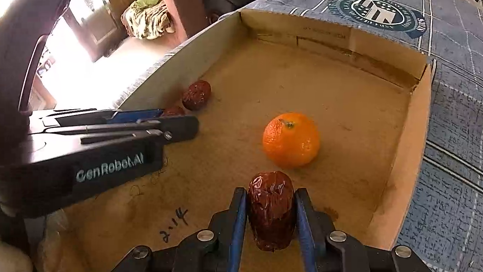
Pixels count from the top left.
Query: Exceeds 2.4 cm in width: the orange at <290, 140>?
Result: yes
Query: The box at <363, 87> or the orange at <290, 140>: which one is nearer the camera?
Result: the orange
